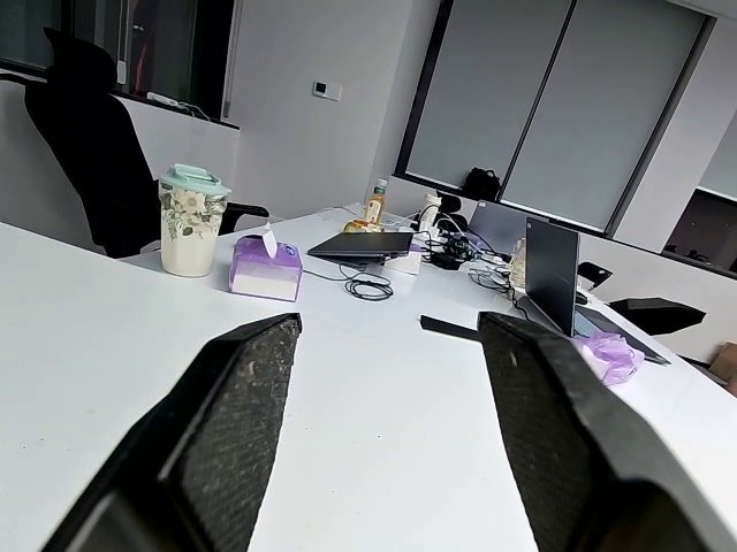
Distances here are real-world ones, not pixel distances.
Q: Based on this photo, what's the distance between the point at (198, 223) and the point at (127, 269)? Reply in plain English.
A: The segment joining the point at (198, 223) and the point at (127, 269) has a length of 11.8 centimetres.
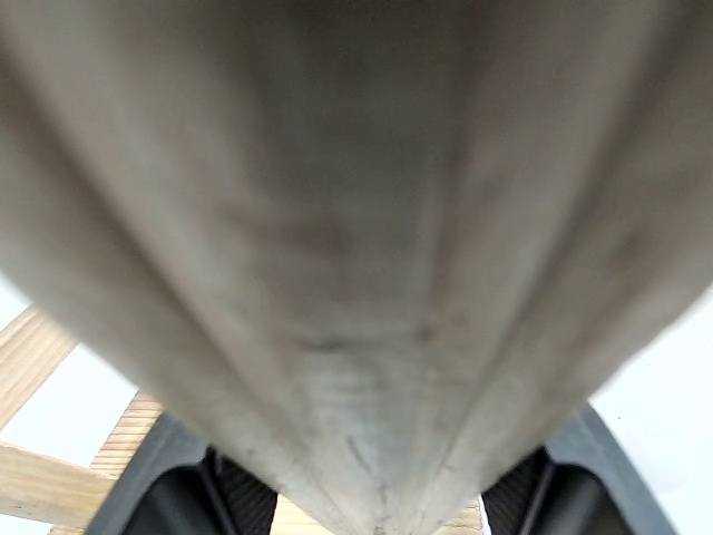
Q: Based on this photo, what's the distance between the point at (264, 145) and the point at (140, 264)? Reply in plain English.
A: The segment joining the point at (264, 145) and the point at (140, 264) has a length of 2.3 centimetres.
